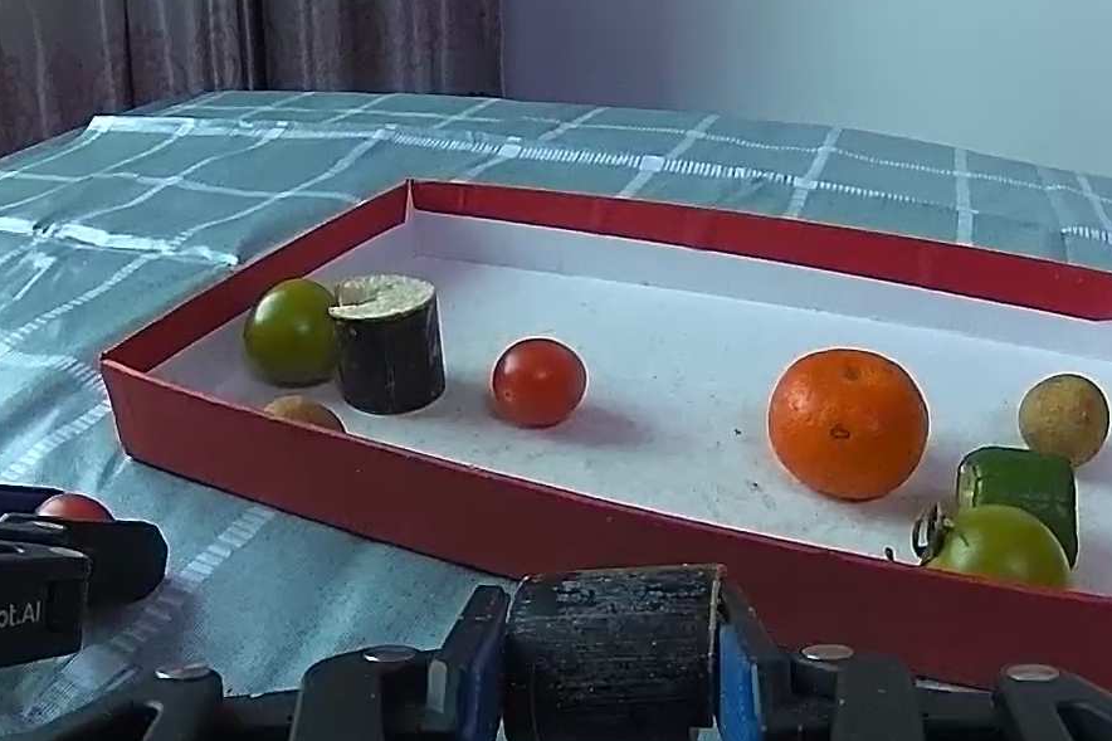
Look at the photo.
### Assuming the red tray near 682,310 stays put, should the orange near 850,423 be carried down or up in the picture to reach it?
up

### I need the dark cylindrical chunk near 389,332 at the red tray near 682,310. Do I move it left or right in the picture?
right

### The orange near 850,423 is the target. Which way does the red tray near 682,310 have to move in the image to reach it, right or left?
right

